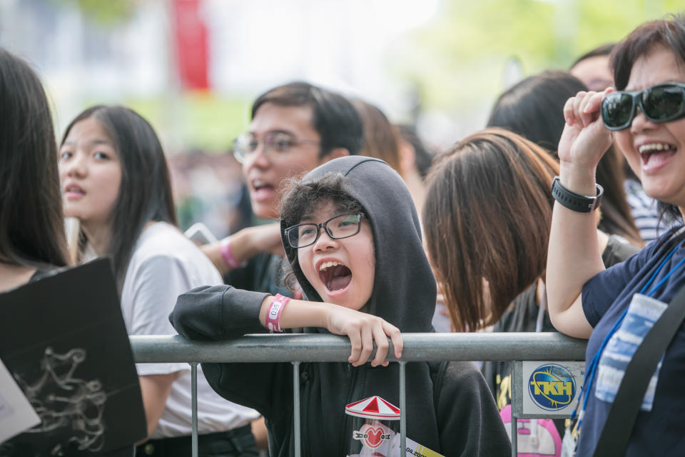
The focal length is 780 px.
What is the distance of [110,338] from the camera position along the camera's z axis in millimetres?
2055

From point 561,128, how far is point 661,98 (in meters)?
1.78

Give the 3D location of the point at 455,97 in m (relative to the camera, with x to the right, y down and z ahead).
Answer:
(6.34, -7.34, 43.47)

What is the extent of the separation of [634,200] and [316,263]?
2.44m

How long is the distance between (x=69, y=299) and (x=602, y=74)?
377 cm

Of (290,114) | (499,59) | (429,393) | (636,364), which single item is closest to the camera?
(636,364)

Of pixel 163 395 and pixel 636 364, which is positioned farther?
pixel 163 395

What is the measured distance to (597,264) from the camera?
240cm

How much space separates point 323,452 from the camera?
8.36 ft

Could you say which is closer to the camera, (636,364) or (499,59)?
(636,364)

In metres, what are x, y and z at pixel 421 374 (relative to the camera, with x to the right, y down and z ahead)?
(0.26, 0.48, 2.55)

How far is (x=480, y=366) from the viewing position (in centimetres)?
353

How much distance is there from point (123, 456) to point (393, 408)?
0.83 meters

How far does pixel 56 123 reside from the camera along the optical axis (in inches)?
112

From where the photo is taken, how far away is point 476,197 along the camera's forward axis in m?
3.15

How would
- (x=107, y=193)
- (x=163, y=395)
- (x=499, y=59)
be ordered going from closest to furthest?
(x=163, y=395)
(x=107, y=193)
(x=499, y=59)

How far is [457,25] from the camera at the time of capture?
3788 cm

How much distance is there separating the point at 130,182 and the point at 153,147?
210 millimetres

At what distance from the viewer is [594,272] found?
7.86ft

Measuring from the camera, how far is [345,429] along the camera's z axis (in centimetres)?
251

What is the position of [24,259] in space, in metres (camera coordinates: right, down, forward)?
(-0.97, 0.09, 2.36)

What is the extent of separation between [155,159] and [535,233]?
1782 millimetres

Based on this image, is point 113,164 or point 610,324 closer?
point 610,324
